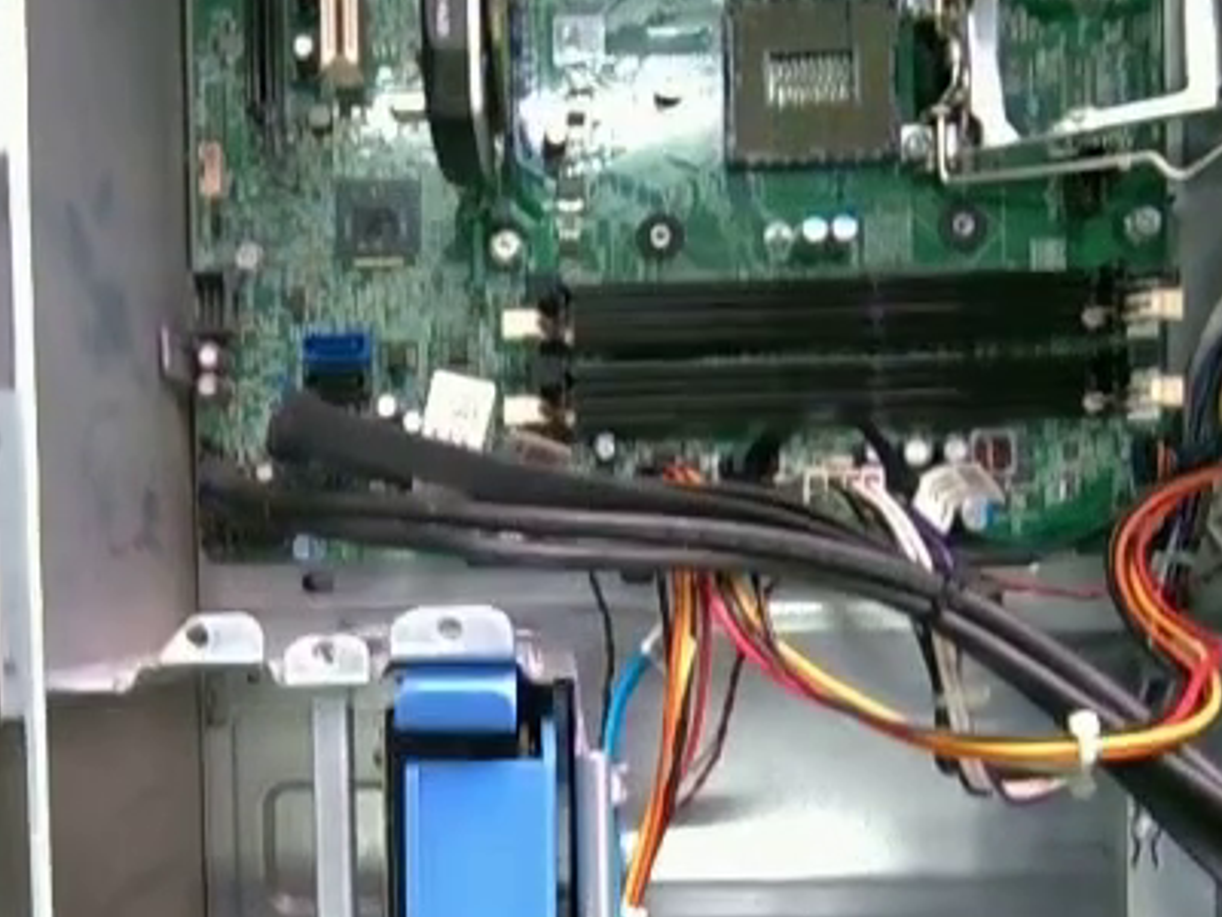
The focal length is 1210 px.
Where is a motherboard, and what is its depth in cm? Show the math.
Location: (585, 172)
Endpoints: (190, 198), (1170, 212)
Apparent span = √((1170 - 190)² + (212 - 198)²) = 980 px
Actual span ≈ 24.7 cm
Distance = focal length × actual span / apparent span = 1210 × 24.7 / 980 = 30.5 cm
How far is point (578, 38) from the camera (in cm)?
30.6
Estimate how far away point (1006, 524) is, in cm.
30.1
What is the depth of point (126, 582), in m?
0.27
